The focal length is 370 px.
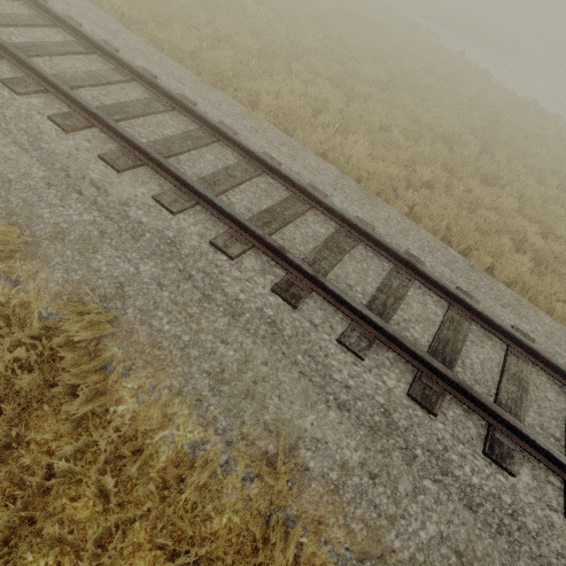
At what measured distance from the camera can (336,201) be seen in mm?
6335

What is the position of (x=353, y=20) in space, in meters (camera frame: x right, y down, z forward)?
(3.43, -12.70, 18.39)

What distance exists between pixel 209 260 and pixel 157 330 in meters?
1.10

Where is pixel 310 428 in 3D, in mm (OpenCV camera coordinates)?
(278, 1462, 3589)

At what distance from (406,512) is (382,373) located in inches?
54.7

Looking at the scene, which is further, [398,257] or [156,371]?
[398,257]

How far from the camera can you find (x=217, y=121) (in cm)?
683

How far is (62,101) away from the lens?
5584mm

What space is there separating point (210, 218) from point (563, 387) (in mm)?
5438

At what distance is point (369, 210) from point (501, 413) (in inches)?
159

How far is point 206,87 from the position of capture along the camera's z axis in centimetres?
795

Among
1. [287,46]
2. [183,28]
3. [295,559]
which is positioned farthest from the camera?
[287,46]

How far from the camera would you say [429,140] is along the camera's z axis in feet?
36.2

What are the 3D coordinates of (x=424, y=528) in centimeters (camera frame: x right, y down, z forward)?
(132, 229, 327)

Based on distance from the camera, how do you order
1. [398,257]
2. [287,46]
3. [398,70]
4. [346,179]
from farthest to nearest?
[398,70]
[287,46]
[346,179]
[398,257]

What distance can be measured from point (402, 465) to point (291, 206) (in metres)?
3.83

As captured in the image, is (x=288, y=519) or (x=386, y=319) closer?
(x=288, y=519)

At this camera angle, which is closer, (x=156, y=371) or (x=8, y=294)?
(x=156, y=371)

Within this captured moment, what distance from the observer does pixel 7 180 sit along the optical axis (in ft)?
14.9

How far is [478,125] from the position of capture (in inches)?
538

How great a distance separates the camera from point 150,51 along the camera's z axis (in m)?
8.26

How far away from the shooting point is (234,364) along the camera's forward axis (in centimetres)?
382

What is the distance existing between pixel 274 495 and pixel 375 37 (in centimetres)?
1943
